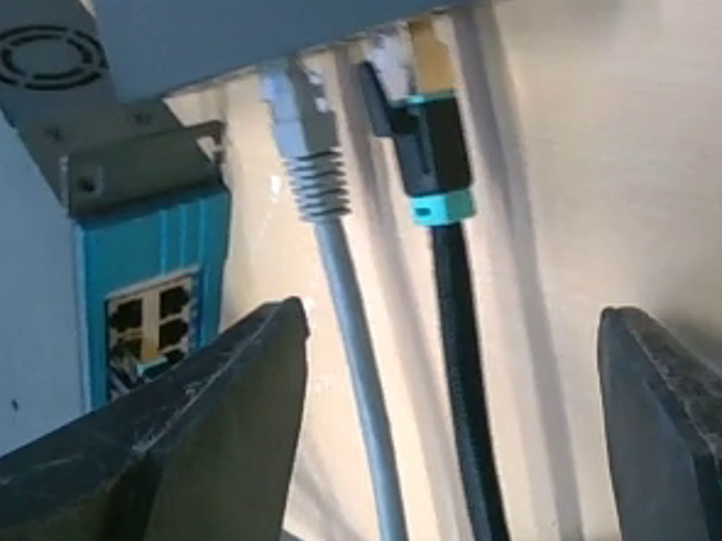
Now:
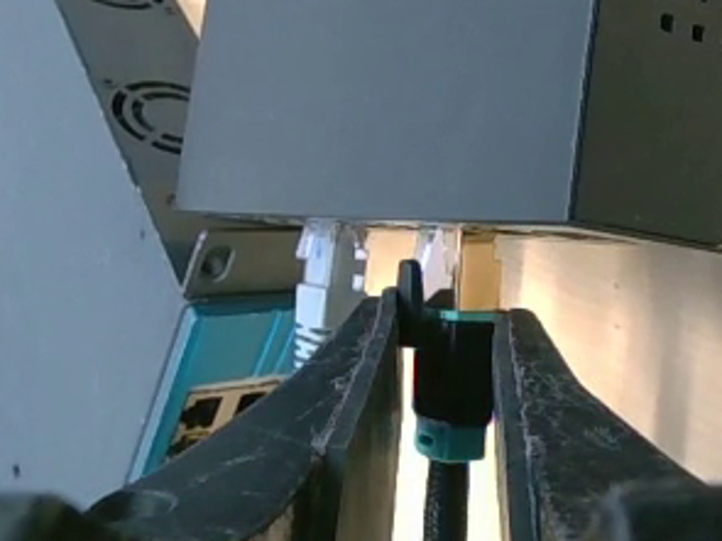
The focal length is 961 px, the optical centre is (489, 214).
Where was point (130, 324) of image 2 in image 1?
[43, 251]
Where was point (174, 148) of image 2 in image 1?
[47, 82]
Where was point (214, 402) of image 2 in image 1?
[135, 304]
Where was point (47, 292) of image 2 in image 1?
out of view
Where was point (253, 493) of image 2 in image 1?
on the gripper
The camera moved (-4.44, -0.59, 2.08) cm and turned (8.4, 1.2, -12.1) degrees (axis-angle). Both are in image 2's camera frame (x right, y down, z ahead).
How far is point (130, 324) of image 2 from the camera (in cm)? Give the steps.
Same point in image 1: (43, 251)
Lens distortion: small
Without the rotation = (43, 251) rotated by (-8.4, -1.2, 12.1) degrees = (1, 295)
Parallax in x = 1 - 130 = -129 px
Pixels from centre = 1 - 489 = -488 px
Depth = (focal length · move right - pixels from centre · move ahead) / parallax = (961 · (-4.44) - (-488) · 2.08) / (-129) = (-4266.84 - (-1015.04)) / (-129) = -3251.8 / (-129) = 25.2 cm
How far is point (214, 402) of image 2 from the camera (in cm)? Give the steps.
Same point in image 1: (135, 304)
Lens distortion: small
Without the rotation = (135, 304) rotated by (-8.4, -1.2, 12.1) degrees = (79, 368)
Parallax in x = 79 - 214 = -135 px
Pixels from centre = 79 - 489 = -410 px
Depth = (focal length · move right - pixels from centre · move ahead) / parallax = (961 · (-4.44) - (-410) · 2.08) / (-135) = (-4266.84 - (-852.8)) / (-135) = -3414.04 / (-135) = 25.3 cm
